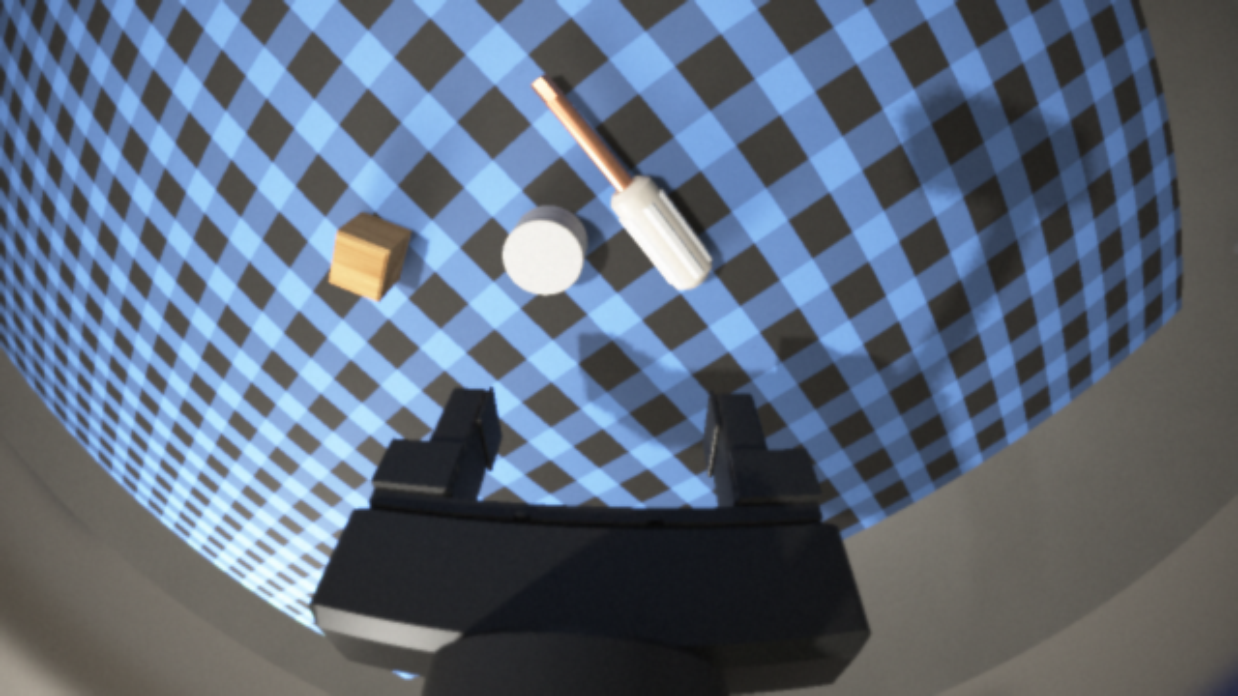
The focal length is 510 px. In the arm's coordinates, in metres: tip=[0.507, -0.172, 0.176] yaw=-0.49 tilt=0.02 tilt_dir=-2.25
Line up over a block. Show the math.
Block: pixel (368, 256)
Where the gripper would land: (611, 306)
Offset right in the picture ≈ -0.104 m
Offset up in the picture ≈ 0.040 m
Picture right, in the arm's axes = (cos(yaw), sin(yaw)) = (cos(-0.49), sin(-0.49)) = (0.882, -0.471)
Picture up, in the arm's axes = (-sin(yaw), cos(yaw)) = (0.471, 0.882)
Move = offset right · picture right + offset up · picture up = -0.104 · (0.882, -0.471) + 0.040 · (0.471, 0.882) = (-0.073, 0.084) m
Target = tip + move = (0.507, -0.172) + (-0.073, 0.084) = (0.434, -0.088) m
Length of the move = √((-0.073)² + 0.084²) = 0.111 m
Lined up before moving (within 0.02 m)? 0.111 ≥ 0.02, so no
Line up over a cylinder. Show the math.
Cylinder: pixel (546, 250)
Where the gripper would land: (611, 306)
Offset right in the picture ≈ -0.026 m
Offset up in the picture ≈ 0.037 m
Picture right, in the arm's axes = (cos(yaw), sin(yaw)) = (cos(-0.49), sin(-0.49)) = (0.882, -0.471)
Picture up, in the arm's axes = (-sin(yaw), cos(yaw)) = (0.471, 0.882)
Move = offset right · picture right + offset up · picture up = -0.026 · (0.882, -0.471) + 0.037 · (0.471, 0.882) = (-0.006, 0.045) m
Target = tip + move = (0.507, -0.172) + (-0.006, 0.045) = (0.501, -0.127) m
Length of the move = √((-0.006)² + 0.045²) = 0.045 m
Lined up before moving (within 0.02 m)? 0.045 ≥ 0.02, so no
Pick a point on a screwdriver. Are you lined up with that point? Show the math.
Screwdriver: pixel (637, 200)
Where the gripper would land: (611, 306)
Offset right in the picture ≈ 0.011 m
Offset up in the picture ≈ 0.059 m
Picture right, in the arm's axes = (cos(yaw), sin(yaw)) = (cos(-0.49), sin(-0.49)) = (0.882, -0.471)
Picture up, in the arm's axes = (-sin(yaw), cos(yaw)) = (0.471, 0.882)
Move = offset right · picture right + offset up · picture up = 0.011 · (0.882, -0.471) + 0.059 · (0.471, 0.882) = (0.037, 0.047) m
Target = tip + move = (0.507, -0.172) + (0.037, 0.047) = (0.544, -0.125) m
Length of the move = √(0.037² + 0.047²) = 0.060 m
Lined up (within 0.02 m)? 0.060 ≥ 0.02, so no
